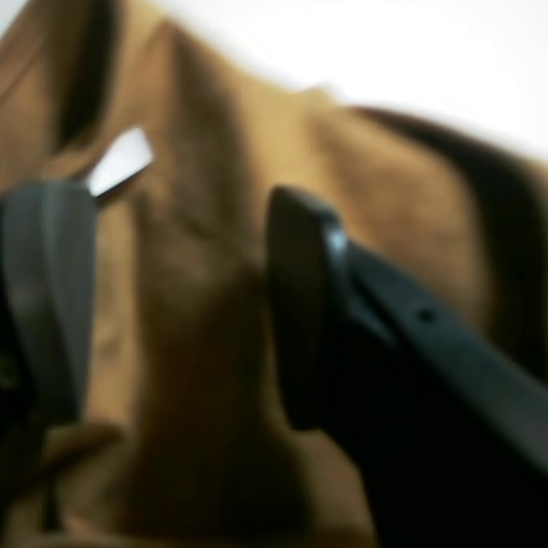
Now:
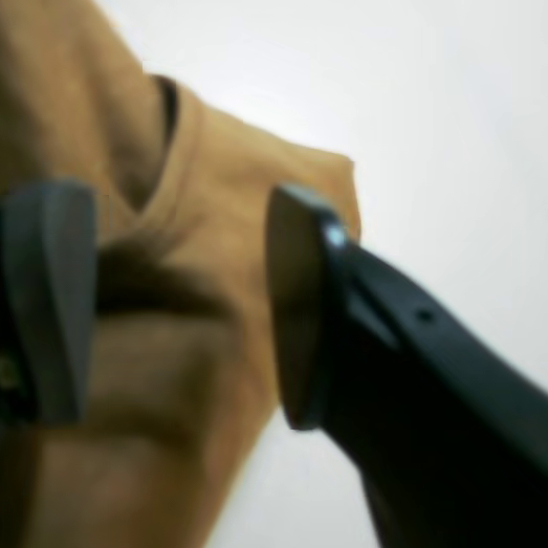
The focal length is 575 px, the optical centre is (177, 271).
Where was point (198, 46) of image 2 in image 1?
[440, 41]
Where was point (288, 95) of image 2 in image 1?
out of view
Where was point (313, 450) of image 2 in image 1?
out of view
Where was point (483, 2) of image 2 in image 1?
out of view
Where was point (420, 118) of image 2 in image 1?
out of view
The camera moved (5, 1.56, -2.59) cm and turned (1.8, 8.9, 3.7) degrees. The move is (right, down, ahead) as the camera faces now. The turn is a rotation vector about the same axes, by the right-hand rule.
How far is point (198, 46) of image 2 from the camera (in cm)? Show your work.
Match in image 1: (440, 41)
Lens distortion: small
Without the rotation = (440, 41) rotated by (-1.8, -8.9, -3.7) degrees = (323, 61)
Parallax in x = 323 − 198 = 125 px
Pixels from centre = 323 − 177 = 146 px
Depth = (focal length × move right − pixels from centre × move ahead) ÷ parallax = (575 × 5 − 146 × (-2.59)) ÷ 125 = (2875 − (-378.14)) ÷ 125 = 3253.14 ÷ 125 = 26.0 cm
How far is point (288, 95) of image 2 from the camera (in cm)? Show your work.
Match in image 1: out of view, so can't triangulate
Depth by eye ≈ 25.6 cm
